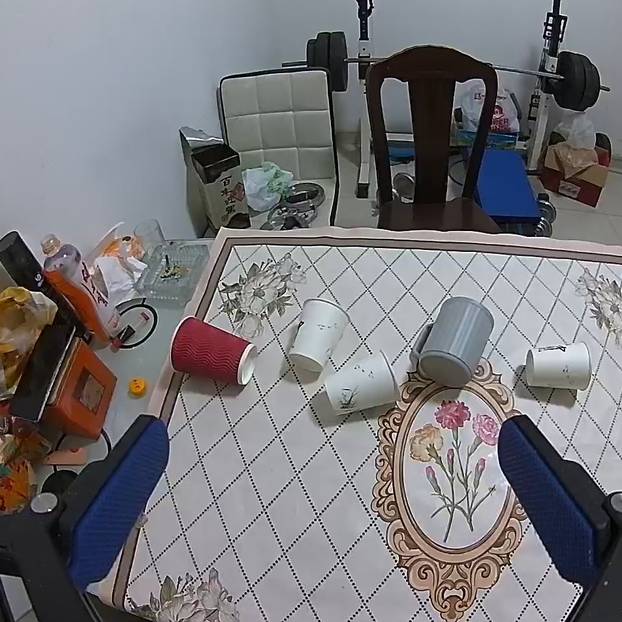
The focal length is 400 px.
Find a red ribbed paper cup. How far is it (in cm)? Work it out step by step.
Position in the image: (212, 359)
Opposite edges: (205, 379), (221, 329)
Size in the image = √((221 − 205)² + (379 − 329)²) = 52 px
True size ≈ 7.5 cm
Distance from the camera = focal length × true size / size in the image = 400 × 7.5 / 52 = 57.7 cm
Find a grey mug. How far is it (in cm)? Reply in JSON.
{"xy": [455, 341], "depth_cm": 50.6}
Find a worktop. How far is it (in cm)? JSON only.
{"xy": [263, 511], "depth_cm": 45.2}
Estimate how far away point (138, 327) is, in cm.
66.5
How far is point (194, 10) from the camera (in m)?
0.973
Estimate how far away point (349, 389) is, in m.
0.498
